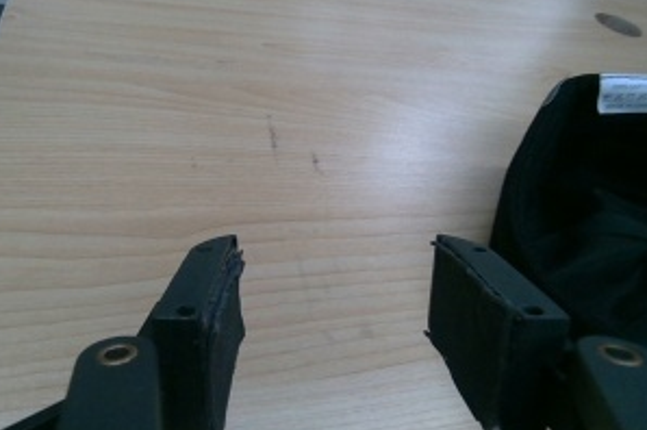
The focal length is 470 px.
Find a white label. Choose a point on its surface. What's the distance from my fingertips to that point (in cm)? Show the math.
Where the fingertips would meet: pixel (327, 276), depth ≈ 11.4 cm
White label: pixel (632, 94), depth ≈ 23.0 cm
Forward = object depth - fingertip depth = 23.0 - 11.4 = 11.6 cm
Right of the fingertips ≈ 16.1 cm
Down from the fingertips ≈ -8.2 cm
Distance = √(forward² + right² + down²) = √(11.6² + 16.1² + (-8.2)²) = 21.5 cm
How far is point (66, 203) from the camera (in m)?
0.200
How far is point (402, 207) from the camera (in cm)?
23.8
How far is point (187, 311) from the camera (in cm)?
7.5
